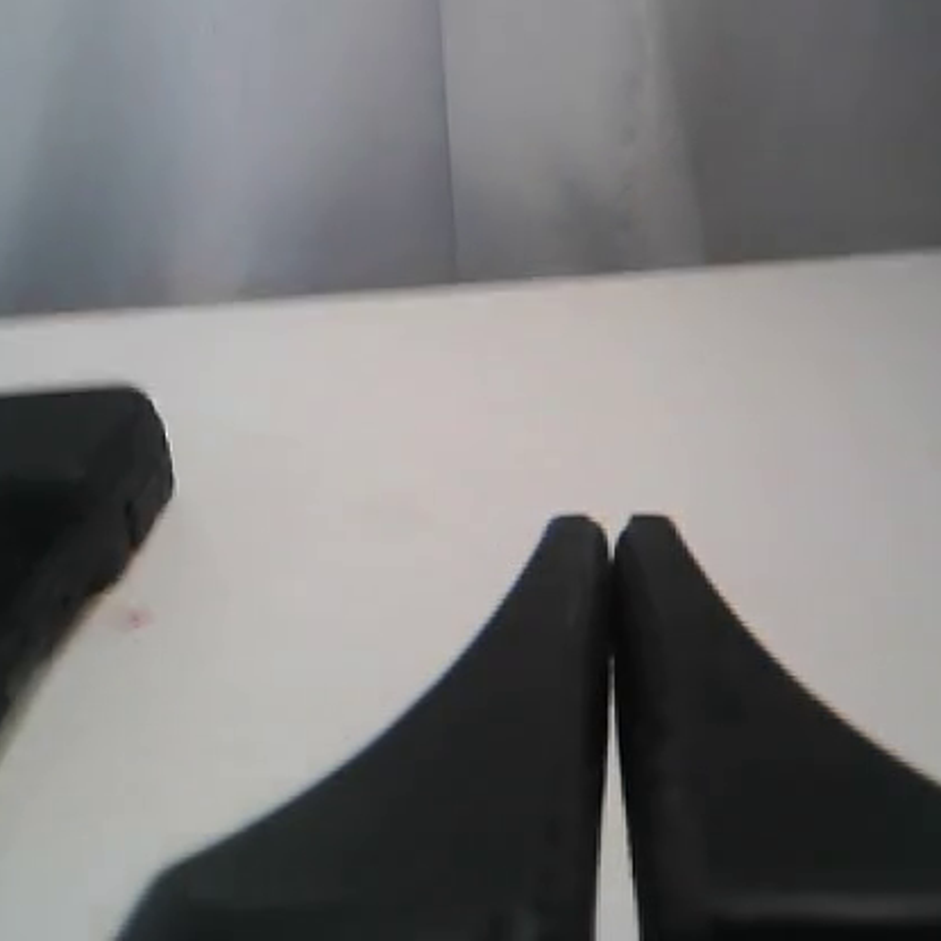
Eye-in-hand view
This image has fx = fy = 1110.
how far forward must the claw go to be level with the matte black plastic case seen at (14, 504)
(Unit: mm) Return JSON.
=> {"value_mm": 300}
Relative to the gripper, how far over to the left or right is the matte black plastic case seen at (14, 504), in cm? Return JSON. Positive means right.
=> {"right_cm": -22.8}
